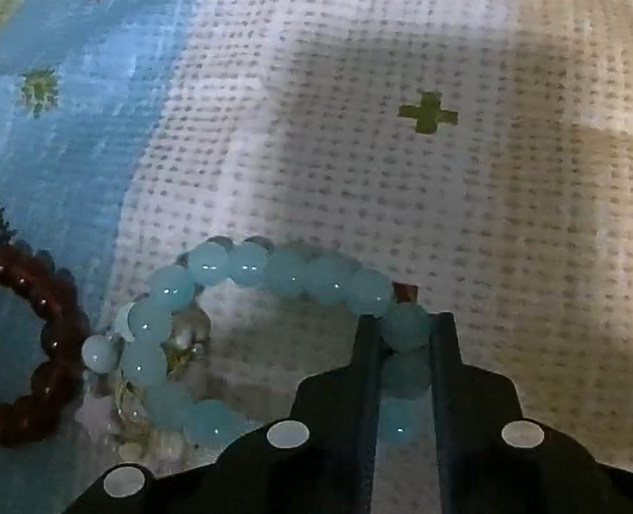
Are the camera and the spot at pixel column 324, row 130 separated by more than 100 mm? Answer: Yes
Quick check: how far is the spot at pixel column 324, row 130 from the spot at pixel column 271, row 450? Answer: 96 mm
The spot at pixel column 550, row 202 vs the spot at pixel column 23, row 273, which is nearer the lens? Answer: The spot at pixel column 550, row 202
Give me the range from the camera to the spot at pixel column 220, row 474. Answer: 73 mm
